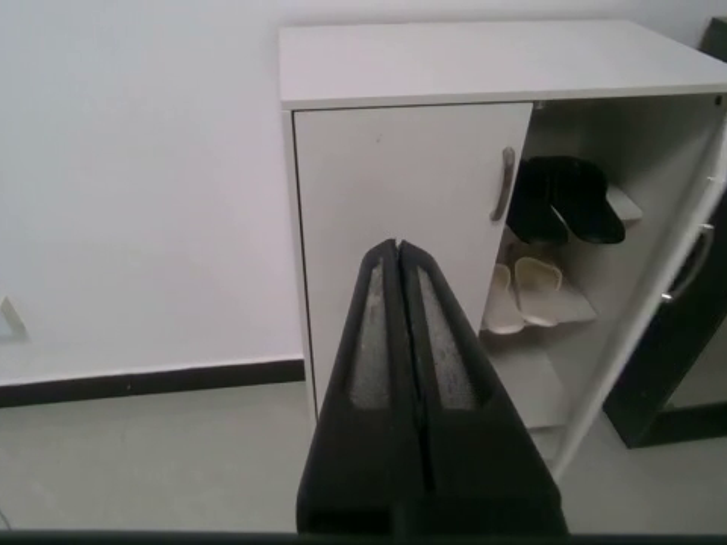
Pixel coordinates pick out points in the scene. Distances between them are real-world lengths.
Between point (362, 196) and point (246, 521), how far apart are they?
68.1cm

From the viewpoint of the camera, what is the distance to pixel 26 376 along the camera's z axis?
992 millimetres

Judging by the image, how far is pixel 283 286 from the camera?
0.935 m

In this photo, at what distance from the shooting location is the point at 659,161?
2.148 ft

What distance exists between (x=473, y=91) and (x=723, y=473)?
99.5 centimetres

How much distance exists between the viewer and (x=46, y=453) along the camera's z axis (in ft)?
3.187

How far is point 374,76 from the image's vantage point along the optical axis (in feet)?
1.597

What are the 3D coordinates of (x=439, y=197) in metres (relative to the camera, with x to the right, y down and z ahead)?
(0.081, -0.080, 0.531)

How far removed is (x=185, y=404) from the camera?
3.445ft

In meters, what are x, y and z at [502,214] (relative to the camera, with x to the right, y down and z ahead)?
(0.154, -0.065, 0.554)

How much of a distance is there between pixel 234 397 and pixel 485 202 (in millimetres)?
748

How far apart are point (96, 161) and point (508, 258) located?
2.258 feet

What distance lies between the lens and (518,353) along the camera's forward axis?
3.319 ft

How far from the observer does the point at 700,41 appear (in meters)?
0.751

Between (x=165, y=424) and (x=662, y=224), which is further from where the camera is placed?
(x=165, y=424)

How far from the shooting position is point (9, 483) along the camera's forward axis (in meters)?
0.929

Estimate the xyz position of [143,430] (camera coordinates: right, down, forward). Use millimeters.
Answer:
(-452, 325, 1007)

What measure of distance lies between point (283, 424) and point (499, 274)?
53.5cm

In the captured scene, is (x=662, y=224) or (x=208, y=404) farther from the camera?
(x=208, y=404)

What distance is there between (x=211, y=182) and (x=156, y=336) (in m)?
0.373

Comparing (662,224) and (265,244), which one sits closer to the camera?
(662,224)
